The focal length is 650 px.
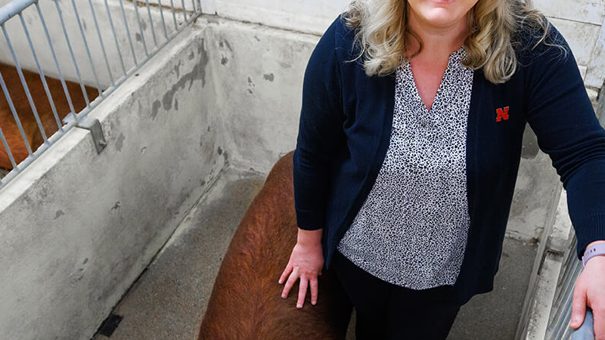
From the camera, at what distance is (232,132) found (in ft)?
13.1

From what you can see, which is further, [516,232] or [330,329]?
[516,232]

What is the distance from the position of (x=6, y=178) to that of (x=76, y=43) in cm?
169

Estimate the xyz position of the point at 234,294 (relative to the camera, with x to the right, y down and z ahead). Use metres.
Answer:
(-0.25, 0.47, 2.39)

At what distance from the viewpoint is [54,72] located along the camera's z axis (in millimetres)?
4377

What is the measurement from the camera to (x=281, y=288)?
92.0 inches

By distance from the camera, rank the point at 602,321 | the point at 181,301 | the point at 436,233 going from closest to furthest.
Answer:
the point at 602,321 < the point at 436,233 < the point at 181,301

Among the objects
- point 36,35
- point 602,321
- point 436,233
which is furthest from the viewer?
point 36,35

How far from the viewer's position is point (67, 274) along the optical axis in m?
2.92

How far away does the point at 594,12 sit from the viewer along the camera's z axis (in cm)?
275

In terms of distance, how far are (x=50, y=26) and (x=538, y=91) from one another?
3.44 m

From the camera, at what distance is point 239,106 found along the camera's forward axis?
152 inches

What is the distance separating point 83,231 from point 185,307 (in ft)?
2.16

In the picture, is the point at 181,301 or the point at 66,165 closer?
the point at 66,165

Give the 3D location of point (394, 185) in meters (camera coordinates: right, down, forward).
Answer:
(0.23, 0.04, 1.62)

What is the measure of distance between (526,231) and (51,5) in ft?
10.2

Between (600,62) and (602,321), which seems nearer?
(602,321)

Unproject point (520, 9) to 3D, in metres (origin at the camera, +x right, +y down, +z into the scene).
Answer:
(0.50, -0.36, 1.51)

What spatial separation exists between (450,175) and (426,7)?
404mm

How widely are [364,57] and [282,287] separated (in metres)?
1.07

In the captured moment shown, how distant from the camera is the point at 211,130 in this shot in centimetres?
391

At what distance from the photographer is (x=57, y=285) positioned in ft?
9.42

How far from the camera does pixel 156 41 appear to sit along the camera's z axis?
3644 mm
